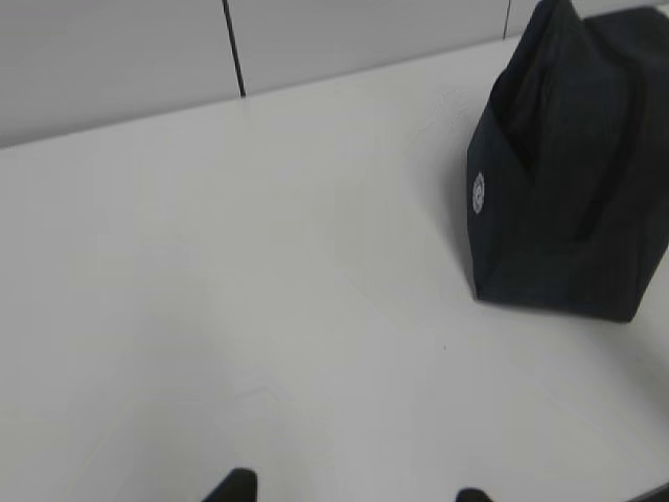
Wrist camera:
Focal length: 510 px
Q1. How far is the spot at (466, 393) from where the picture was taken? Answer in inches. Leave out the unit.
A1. 14.7

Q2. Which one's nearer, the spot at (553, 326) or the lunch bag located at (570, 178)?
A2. lunch bag located at (570, 178)

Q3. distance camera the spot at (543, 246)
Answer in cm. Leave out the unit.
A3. 37.3

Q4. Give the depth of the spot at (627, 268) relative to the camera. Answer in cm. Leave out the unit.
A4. 37.2

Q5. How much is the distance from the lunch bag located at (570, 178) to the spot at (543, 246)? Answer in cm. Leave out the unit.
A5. 5.8

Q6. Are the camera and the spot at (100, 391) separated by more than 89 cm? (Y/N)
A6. N

